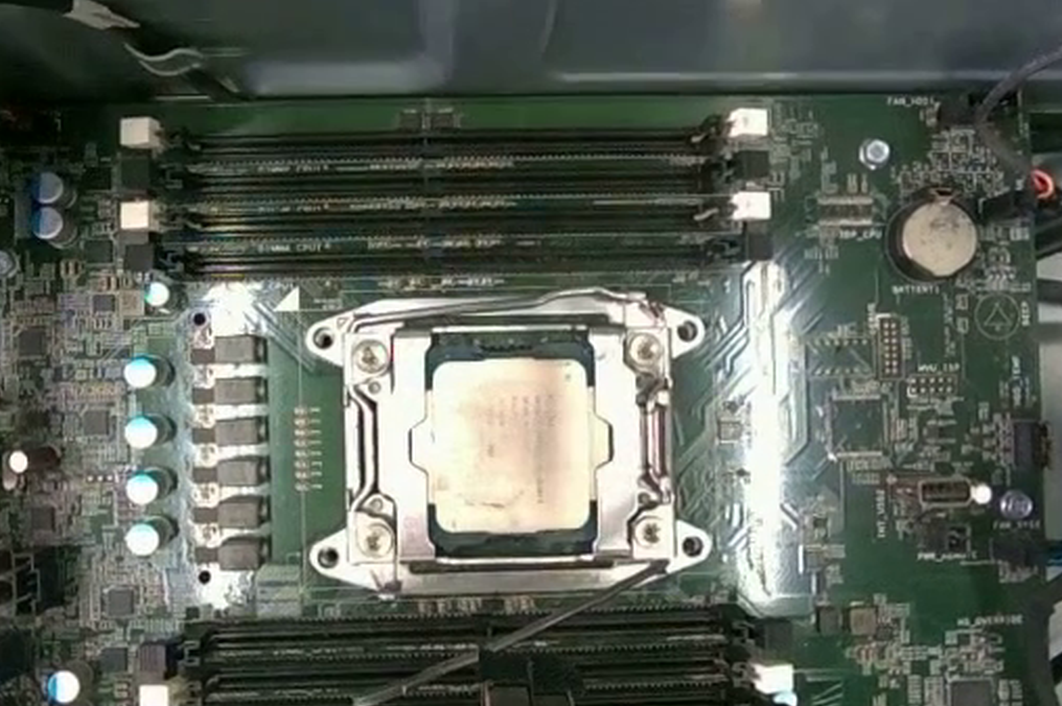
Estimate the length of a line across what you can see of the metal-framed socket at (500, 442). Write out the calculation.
True span ~ 8.4 cm
Opposite edges: (345, 446), (671, 438)
Span in pixels = sqrt((671 - 345)**2 + (446 - 438)**2) = 326 px
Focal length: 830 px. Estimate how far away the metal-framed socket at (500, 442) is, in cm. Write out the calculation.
Distance from the camera = focal length * true span / span in pixels = 830 * 8.4 / 326 = 21.4 cm
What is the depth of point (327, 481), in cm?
21.6
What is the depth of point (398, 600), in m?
0.215
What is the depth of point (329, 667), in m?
0.213
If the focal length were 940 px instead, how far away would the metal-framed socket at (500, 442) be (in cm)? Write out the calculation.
Distance from the camera = focal length * true span / span in pixels = 940 * 8.4 / 326 = 24.2 cm
